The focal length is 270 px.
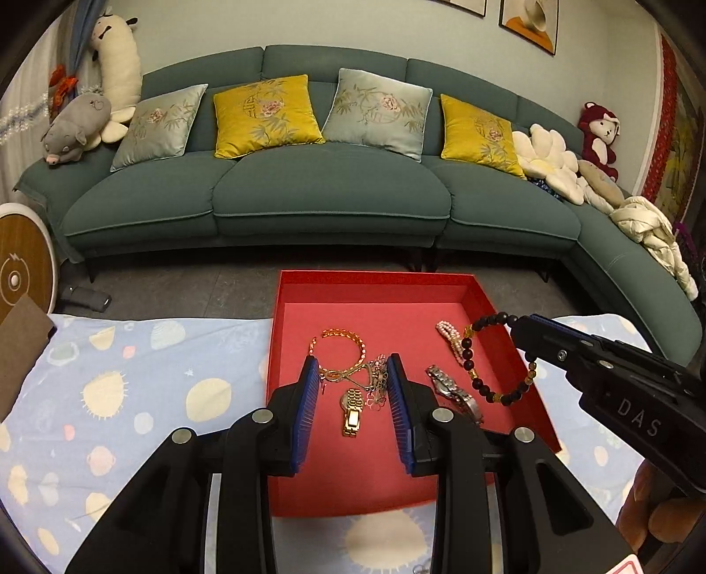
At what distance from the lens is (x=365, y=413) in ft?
0.76

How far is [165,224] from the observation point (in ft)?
2.08

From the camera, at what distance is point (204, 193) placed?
2.121ft

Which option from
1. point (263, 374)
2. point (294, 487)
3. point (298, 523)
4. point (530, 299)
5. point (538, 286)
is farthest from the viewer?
point (538, 286)

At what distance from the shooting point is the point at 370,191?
2.338 ft

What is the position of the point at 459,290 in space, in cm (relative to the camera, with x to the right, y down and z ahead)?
(13.5, -0.8, 33.7)

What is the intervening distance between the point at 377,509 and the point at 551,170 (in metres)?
1.50

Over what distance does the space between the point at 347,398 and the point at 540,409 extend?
0.596 ft

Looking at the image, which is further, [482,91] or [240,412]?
[482,91]

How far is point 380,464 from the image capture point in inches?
7.71

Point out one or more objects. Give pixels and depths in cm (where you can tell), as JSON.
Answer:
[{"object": "dark bead bracelet", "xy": [486, 375]}, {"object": "orange bead bracelet", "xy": [342, 342]}, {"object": "silver watch", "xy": [455, 393], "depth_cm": 24.0}, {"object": "red tray", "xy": [516, 415], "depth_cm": 22.4}, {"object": "pale blue cloth", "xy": [133, 398], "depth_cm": 19.5}, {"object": "gold watch", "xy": [352, 413], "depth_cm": 21.8}]

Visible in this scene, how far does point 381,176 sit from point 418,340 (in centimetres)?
60.4

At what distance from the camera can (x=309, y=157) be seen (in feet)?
2.58

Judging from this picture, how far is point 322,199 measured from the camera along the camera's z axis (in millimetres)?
690

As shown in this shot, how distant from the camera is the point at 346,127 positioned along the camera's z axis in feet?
3.04

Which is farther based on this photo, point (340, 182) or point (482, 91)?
point (482, 91)

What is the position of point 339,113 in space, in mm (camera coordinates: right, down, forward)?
(-61, -733, 917)

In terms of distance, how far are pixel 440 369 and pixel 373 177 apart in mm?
633
